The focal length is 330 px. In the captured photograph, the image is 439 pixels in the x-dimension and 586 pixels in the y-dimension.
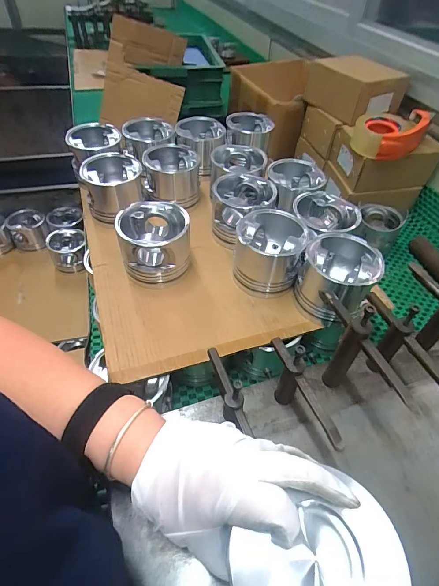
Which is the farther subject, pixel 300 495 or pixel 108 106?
pixel 108 106

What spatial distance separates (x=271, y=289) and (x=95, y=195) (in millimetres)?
366

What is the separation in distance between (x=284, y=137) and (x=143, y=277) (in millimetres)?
757

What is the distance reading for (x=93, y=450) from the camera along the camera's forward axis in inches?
10.15

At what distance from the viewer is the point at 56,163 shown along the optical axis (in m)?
1.172

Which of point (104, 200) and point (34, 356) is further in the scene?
point (104, 200)

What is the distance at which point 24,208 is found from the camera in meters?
1.099

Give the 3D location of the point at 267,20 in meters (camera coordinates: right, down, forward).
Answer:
(0.218, -1.239, 1.514)

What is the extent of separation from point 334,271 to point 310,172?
24.0 centimetres

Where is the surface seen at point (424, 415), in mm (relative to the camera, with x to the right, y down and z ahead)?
(234, 140, 379)

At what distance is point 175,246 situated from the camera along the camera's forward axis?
0.506 metres

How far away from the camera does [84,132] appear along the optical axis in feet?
2.473

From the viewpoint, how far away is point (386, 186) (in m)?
0.814

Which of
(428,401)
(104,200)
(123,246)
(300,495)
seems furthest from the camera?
(104,200)

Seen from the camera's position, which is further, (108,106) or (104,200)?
(108,106)

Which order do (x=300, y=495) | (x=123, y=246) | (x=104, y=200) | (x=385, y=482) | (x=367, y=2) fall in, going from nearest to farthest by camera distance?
1. (x=300, y=495)
2. (x=385, y=482)
3. (x=123, y=246)
4. (x=104, y=200)
5. (x=367, y=2)

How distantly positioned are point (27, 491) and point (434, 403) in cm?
41.2

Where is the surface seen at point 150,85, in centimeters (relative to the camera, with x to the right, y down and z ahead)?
(-18.8, -56.3, 90.3)

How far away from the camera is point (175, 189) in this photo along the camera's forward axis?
2.155 feet

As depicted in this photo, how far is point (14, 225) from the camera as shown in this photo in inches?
42.74

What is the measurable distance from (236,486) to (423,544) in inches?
8.28

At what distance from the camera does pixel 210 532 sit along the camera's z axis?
23.7 cm

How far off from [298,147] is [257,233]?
1.864ft
